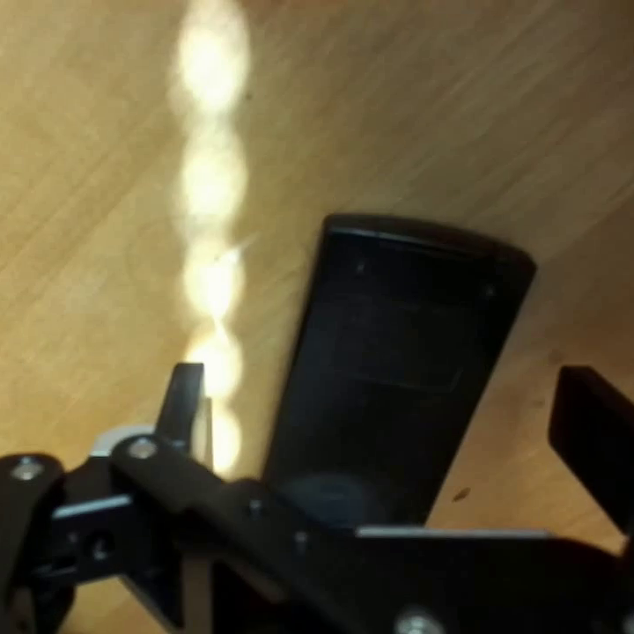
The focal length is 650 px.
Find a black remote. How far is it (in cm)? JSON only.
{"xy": [390, 371], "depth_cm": 16.6}
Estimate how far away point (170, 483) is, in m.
0.105
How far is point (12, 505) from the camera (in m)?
0.098
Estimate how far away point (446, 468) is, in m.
0.181
